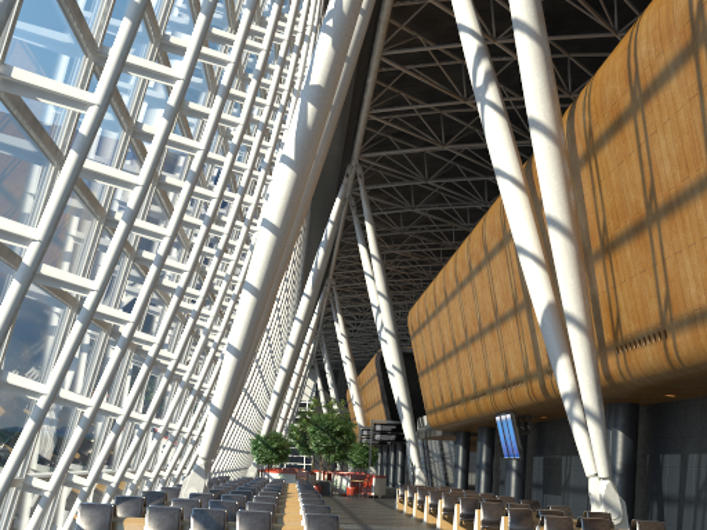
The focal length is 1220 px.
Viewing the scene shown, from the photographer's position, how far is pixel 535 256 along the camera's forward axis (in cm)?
2441

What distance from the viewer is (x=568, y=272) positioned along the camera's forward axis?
21.8m

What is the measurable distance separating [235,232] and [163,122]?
1907 cm

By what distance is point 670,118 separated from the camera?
17062 millimetres

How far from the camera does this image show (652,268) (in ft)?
61.6

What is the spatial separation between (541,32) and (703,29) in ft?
20.4

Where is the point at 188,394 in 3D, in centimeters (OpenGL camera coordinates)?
(-418, -325, -3056)

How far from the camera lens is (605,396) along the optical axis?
24.1 m

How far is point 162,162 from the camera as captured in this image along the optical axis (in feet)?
58.0

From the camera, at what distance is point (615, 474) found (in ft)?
83.1

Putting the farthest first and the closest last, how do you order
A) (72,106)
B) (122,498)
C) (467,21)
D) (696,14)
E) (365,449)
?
(365,449)
(467,21)
(122,498)
(696,14)
(72,106)

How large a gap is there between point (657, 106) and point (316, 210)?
44.8 metres

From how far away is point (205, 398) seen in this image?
27828mm

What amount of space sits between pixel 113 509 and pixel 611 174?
1000cm

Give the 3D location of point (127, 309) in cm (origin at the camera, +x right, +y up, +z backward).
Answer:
(-346, -68, -1861)

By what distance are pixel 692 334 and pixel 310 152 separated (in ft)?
24.4

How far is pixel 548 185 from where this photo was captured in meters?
21.7

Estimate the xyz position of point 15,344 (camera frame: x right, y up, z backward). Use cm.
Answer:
(-349, -81, -1247)

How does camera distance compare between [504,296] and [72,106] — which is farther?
[504,296]

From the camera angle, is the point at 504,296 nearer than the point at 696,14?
No

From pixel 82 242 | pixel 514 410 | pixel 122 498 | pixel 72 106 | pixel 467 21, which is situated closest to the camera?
pixel 72 106

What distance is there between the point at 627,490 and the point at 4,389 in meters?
16.6

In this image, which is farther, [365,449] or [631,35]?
[365,449]
